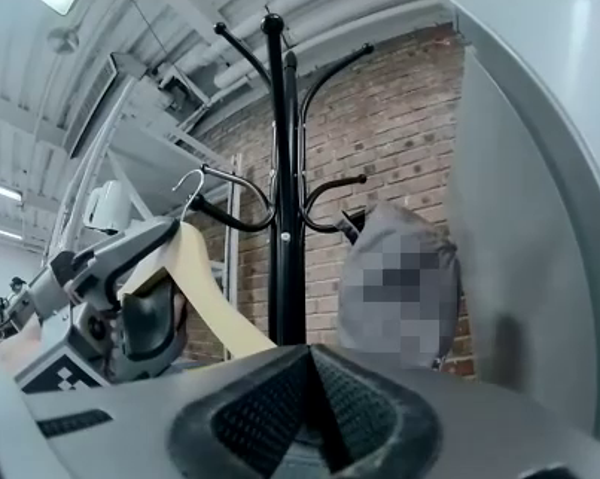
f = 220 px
Q1. For this image, is the camera closer to point 416,69 or not, when compared with point 149,94? Write 1 for yes and 0 for no.
A1. 1

Q2. how far away is point 131,128 from the camera in this shot
A2. The camera is 66.8 centimetres from point 131,128.

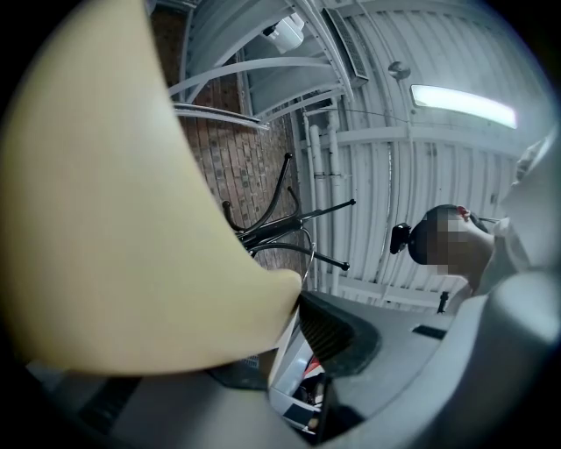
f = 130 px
Q3. For this image, is the camera closer to point 269,245 or not, when compared with point 332,287? Write 1 for yes and 0 for no.
A3. 1

Q4. how far away is point 354,233 from the camera in this shot
A4. The camera is 162.0 centimetres from point 354,233.

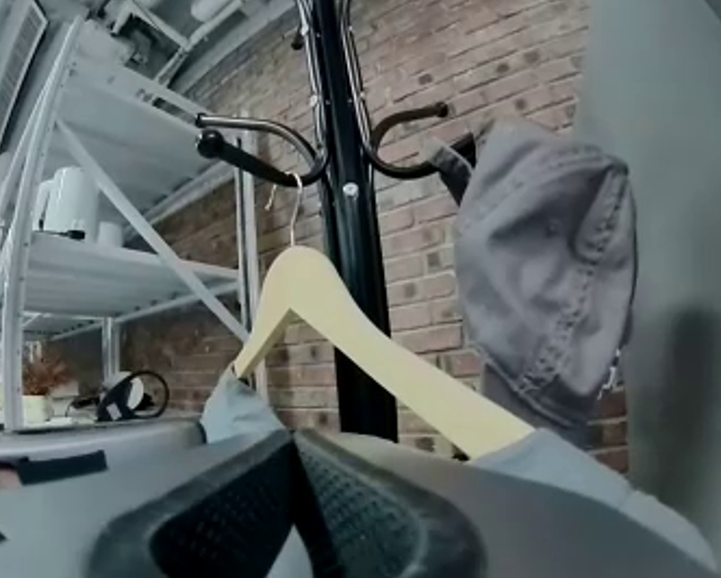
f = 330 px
Q5. For this image, is the camera closer to point 257,181 or not, when compared with point 103,90? Write 1 for yes and 0 for no.
A5. 0

Q6. how far away is point 502,183 from the camera in this shot
A6. The camera is 18.7 centimetres from point 502,183.

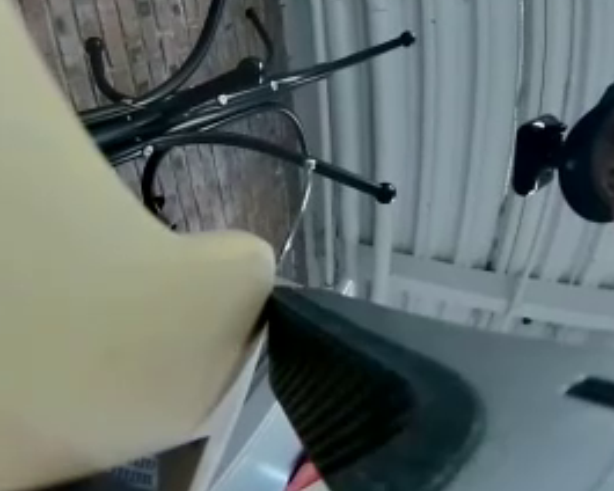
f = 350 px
Q7. For this image, is the camera closer to point 385,61 or not, when compared with point 439,35? Write 1 for yes and 0 for no.
A7. 1

Q8. how far away is point 503,265 from the camera in this shot
A8. The camera is 198.2 centimetres from point 503,265.

